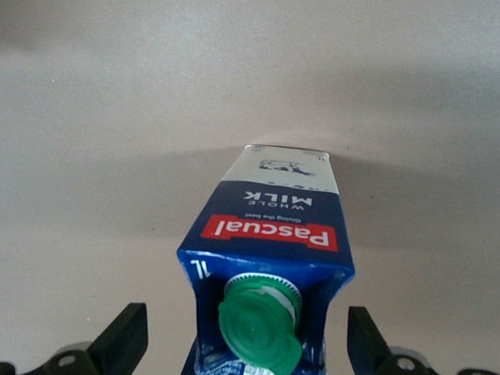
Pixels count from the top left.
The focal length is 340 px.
### Compute the depth of the green cap at (x=256, y=328) in camera coordinates. Use meters. A rough figure will do. Answer in a sentence.
Measured from the camera, the green cap at (x=256, y=328) is 0.12 metres away.

